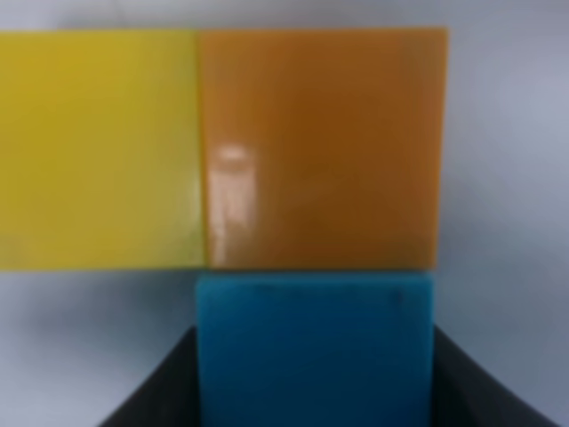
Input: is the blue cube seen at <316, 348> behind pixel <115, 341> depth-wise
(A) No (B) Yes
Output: (A)
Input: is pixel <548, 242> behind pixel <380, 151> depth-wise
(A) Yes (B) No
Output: (A)
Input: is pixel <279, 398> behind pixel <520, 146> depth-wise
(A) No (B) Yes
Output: (A)
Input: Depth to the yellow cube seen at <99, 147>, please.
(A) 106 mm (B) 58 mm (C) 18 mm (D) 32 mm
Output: (A)
